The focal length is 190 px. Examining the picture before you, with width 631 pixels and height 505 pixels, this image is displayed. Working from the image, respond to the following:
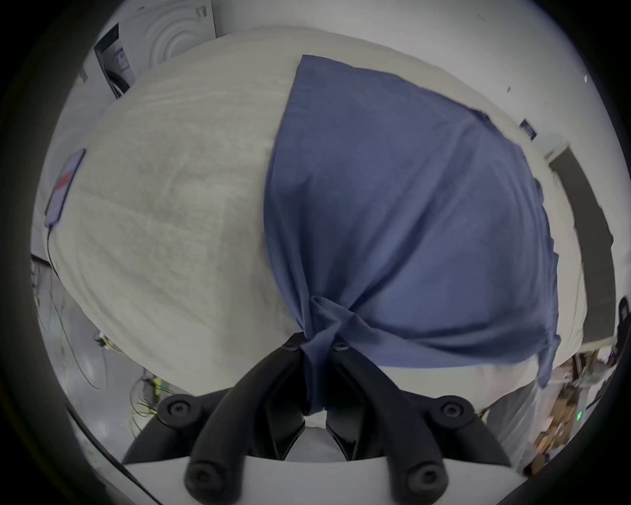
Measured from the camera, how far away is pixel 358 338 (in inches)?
4.61

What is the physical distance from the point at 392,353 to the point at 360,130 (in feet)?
0.68

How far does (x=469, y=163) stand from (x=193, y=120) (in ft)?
1.15

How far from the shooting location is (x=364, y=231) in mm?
133

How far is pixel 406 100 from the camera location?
0.20 metres

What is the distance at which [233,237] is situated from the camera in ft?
0.40

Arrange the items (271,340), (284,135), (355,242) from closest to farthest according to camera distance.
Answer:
1. (271,340)
2. (355,242)
3. (284,135)

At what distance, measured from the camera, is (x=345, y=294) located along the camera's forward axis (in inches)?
4.78

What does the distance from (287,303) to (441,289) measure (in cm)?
12.5

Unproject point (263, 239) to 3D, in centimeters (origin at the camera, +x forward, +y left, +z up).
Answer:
(12.4, 3.6, 0.9)

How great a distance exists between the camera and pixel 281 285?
116 millimetres

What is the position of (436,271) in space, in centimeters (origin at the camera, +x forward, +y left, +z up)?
(13.4, -10.0, -1.5)

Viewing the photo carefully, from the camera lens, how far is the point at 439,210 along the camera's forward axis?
0.480 feet

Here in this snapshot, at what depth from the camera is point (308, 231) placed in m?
0.13

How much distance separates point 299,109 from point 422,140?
0.479ft

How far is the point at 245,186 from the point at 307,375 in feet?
0.45

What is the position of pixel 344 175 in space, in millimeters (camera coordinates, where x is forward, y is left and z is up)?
(144, -23, 64)

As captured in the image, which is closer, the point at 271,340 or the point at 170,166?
the point at 271,340

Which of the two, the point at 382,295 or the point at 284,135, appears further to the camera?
the point at 284,135

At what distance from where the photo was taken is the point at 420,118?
0.19 meters

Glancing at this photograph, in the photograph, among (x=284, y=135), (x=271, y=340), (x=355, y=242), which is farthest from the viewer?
(x=284, y=135)

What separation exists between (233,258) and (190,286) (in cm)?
3.9
